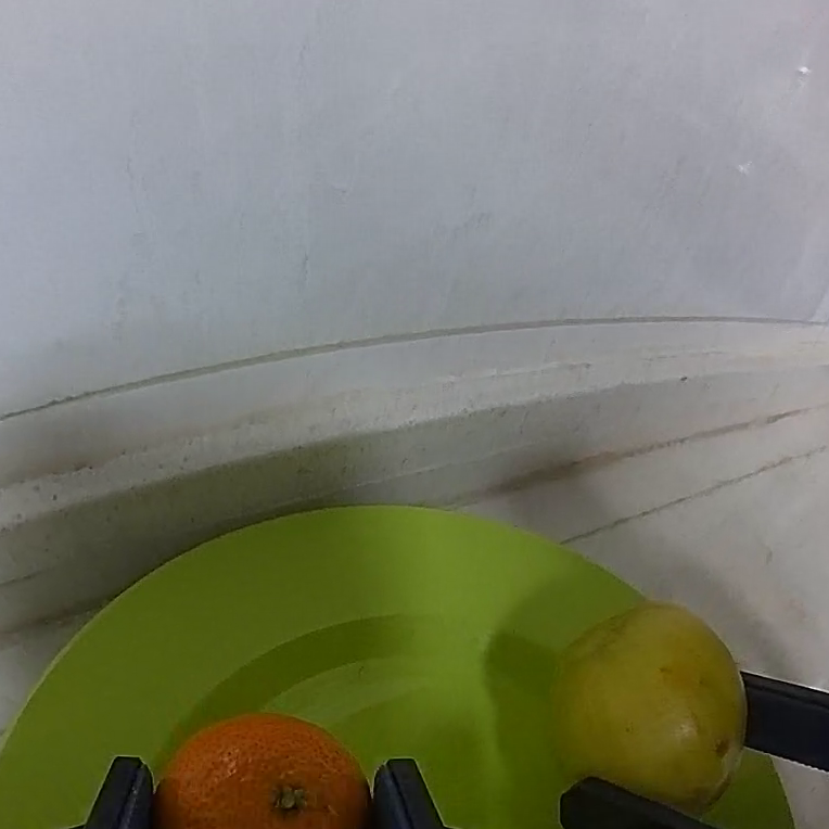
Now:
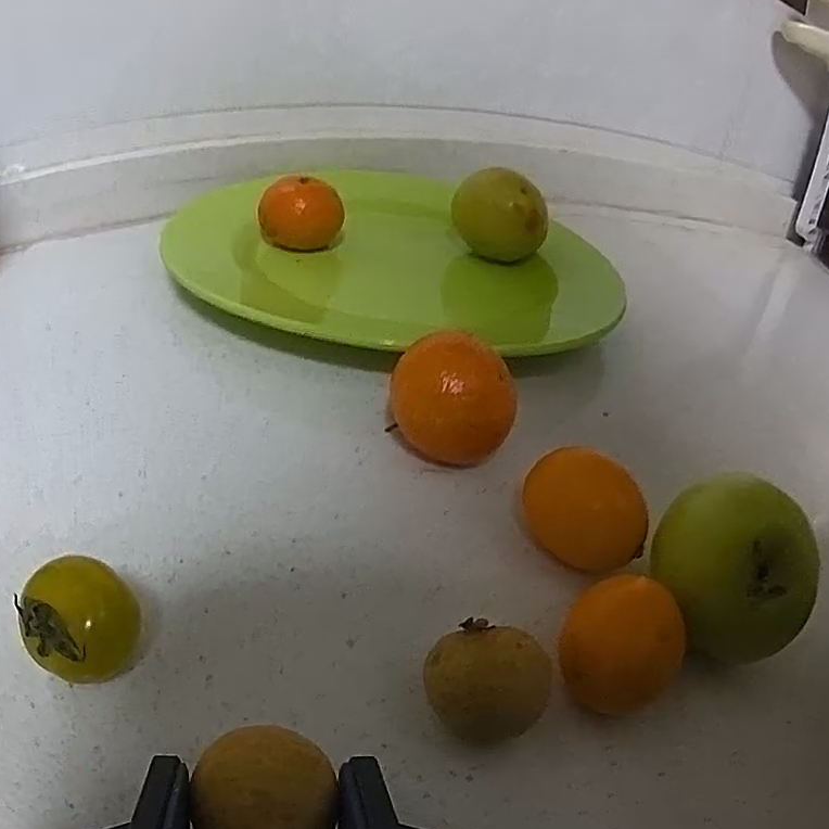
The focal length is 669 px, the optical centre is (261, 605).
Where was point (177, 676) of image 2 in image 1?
out of view
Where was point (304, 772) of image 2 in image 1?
moved
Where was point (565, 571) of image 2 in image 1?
out of view
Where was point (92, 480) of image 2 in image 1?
out of view
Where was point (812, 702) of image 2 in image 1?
out of view
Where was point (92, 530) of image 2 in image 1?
out of view
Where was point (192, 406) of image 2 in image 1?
out of view
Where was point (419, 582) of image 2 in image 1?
out of view
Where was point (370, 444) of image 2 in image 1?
out of view
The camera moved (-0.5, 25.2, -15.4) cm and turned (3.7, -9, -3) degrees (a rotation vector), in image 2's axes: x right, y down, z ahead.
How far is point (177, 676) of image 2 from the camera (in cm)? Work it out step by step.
Same point in image 1: out of view, so can't triangulate
Depth by eye: about 15.9 cm
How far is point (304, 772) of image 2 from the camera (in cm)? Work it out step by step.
Same point in image 1: it moved, so can't triangulate
Depth by eye: about 11.3 cm
